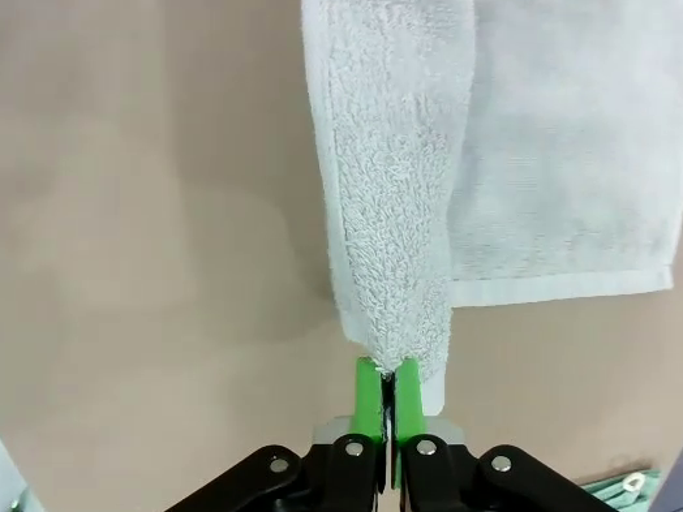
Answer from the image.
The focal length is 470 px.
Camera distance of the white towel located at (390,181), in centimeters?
Roughly 13.2 centimeters.

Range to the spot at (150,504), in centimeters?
It's roughly 31.1 centimeters from the lens.

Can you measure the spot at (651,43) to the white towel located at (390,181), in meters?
Just about 0.198 meters.

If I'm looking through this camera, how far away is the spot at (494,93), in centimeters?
Somewhere near 21.4 centimeters.

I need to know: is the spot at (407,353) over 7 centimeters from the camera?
yes

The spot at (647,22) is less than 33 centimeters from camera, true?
yes

